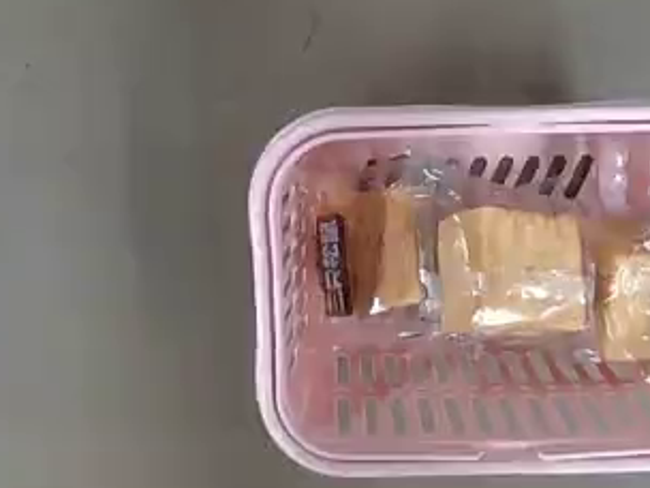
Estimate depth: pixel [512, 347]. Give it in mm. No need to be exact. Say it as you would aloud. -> Five hundred sixty-eight millimetres.
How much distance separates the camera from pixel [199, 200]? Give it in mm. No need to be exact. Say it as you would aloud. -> Five hundred seventy-four millimetres.
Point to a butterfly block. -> Not in this picture.
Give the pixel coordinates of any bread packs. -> [512, 275]
